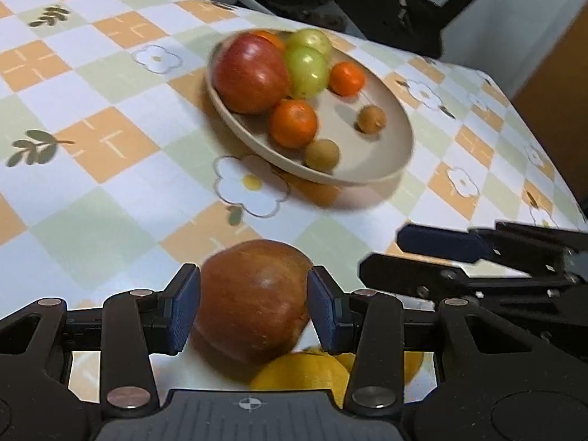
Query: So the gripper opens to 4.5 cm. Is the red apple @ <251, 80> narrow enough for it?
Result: no
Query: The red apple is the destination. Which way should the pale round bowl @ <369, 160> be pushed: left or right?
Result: left
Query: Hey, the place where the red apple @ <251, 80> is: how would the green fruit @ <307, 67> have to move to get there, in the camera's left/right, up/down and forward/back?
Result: left 4.7 cm, down 2.3 cm, back 4.7 cm
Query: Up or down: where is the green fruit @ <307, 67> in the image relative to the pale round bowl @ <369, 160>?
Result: up
